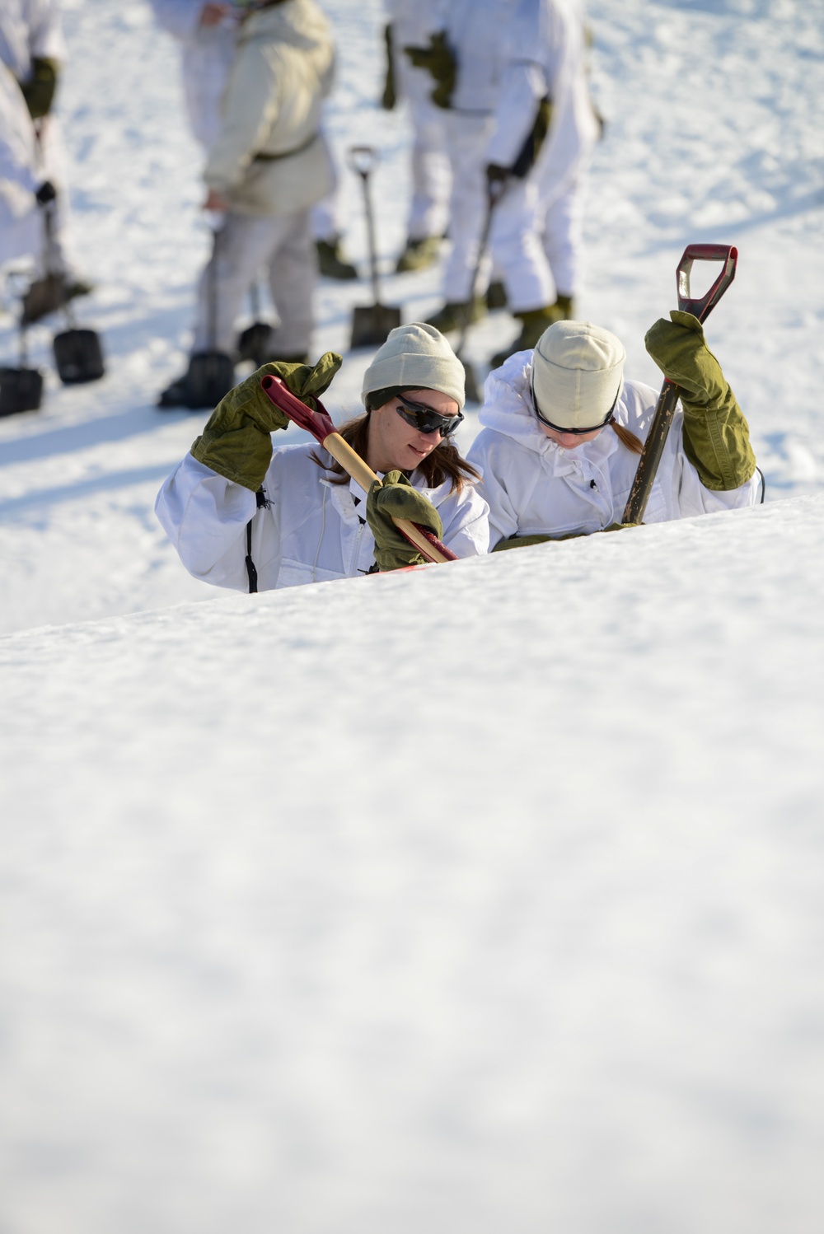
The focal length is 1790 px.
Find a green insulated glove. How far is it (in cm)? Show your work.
Position in the image: (704, 403)
Edge pixels: (670, 314), (737, 488)
Size in pixels = sqrt((737 - 670)^2 + (488 - 314)^2) = 186 px
Real size ≈ 43.2 cm
Distance = focal length * real size / size in pixels = 1790 * 43.2 / 186 = 415.7 cm
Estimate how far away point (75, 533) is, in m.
6.07
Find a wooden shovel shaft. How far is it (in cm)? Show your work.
Position in the image: (349, 462)
Edge pixels: (268, 376), (446, 560)
Size in pixels = sqrt((446 - 268)^2 + (560 - 376)^2) = 256 px
Real size ≈ 53.6 cm
Distance = focal length * real size / size in pixels = 1790 * 53.6 / 256 = 374.8 cm
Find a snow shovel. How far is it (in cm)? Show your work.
Position in the image: (669, 385)
Edge pixels: (632, 521), (716, 245)
Size in pixels = sqrt((716 - 632)^2 + (521 - 245)^2) = 288 px
Real size ≈ 67.8 cm
Distance = focal length * real size / size in pixels = 1790 * 67.8 / 288 = 421.4 cm
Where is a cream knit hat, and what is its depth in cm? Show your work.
Position in the image: (576, 373)
Edge pixels: (570, 427), (582, 321)
Size in pixels = sqrt((582 - 570)^2 + (427 - 321)^2) = 107 px
Real size ≈ 24.6 cm
Distance = focal length * real size / size in pixels = 1790 * 24.6 / 107 = 411.5 cm
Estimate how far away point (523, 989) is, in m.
2.28
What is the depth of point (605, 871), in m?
2.38
